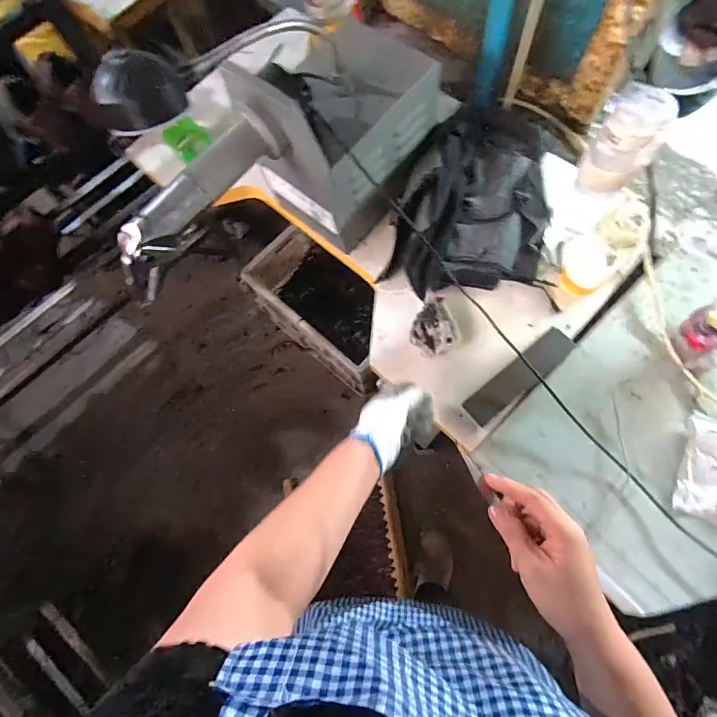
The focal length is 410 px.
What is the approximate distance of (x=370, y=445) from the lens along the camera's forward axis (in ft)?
1.640

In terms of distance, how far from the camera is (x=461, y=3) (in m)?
0.842

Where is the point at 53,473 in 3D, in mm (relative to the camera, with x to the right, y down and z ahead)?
(-1255, 474, 1678)

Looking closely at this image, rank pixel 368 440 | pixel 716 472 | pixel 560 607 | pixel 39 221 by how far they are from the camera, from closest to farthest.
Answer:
pixel 560 607, pixel 368 440, pixel 716 472, pixel 39 221

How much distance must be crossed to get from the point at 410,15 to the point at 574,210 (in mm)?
649

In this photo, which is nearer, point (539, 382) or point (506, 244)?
point (539, 382)

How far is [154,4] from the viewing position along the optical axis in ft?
3.642

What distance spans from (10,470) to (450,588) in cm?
168.2

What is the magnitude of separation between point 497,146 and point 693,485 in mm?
651

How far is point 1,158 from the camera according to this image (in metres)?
1.036

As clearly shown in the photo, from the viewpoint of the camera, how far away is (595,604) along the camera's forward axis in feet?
1.088

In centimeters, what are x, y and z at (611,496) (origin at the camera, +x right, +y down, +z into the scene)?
(37.8, 20.5, 60.8)

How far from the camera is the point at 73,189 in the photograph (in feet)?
4.084

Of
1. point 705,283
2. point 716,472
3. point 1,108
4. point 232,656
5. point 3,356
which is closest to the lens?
point 232,656

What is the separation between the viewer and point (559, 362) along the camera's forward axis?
26.13 inches

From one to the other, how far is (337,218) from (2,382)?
163.2cm

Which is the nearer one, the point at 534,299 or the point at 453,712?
the point at 453,712

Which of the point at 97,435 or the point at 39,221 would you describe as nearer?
the point at 39,221

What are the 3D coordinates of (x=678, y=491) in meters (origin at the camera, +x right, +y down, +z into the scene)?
(0.465, 0.193, 0.593)

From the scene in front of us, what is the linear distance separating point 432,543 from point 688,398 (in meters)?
0.916

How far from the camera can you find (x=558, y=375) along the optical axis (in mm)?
661

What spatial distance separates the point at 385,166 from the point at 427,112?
0.113m

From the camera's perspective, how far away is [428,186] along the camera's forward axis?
700 millimetres
